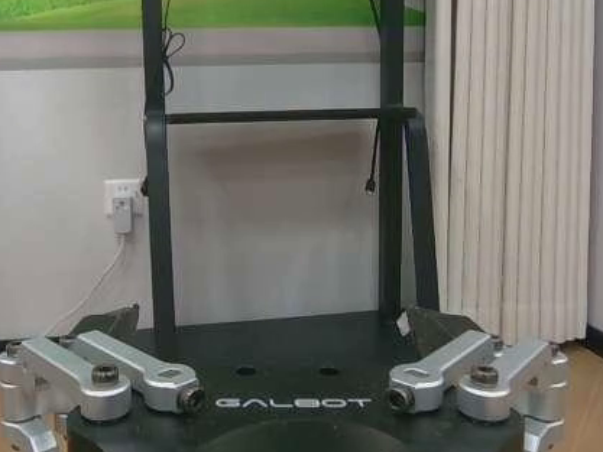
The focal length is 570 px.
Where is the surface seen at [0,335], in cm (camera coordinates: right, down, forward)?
(-71.6, 26.3, 130.3)

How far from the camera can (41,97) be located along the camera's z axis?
122.3 centimetres

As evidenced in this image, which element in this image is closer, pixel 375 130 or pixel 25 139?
pixel 25 139

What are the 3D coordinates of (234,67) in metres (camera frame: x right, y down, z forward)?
(-0.156, -0.375, 1.301)

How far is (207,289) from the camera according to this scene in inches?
54.86

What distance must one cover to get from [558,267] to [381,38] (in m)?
0.683

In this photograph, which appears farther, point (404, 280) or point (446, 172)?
point (404, 280)

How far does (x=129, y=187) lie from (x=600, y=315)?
115.9 centimetres

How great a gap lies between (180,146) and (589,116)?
944 mm

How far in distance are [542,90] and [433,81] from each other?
0.248 meters

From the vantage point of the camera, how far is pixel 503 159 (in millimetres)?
1329

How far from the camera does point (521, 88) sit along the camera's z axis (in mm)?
1299

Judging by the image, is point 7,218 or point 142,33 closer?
point 142,33

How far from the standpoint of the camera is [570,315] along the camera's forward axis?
143.0cm

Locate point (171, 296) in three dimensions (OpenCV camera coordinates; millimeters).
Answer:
(-244, 131, 1053)

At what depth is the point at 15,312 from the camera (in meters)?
1.313

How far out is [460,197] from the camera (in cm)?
132.1

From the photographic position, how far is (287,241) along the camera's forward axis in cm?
141.3

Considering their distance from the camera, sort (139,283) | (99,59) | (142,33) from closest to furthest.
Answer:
(142,33)
(99,59)
(139,283)

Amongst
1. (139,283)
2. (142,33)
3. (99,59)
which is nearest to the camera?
(142,33)

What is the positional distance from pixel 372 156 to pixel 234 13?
0.478 meters

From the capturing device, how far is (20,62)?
1198 millimetres

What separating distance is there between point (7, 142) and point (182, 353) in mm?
623
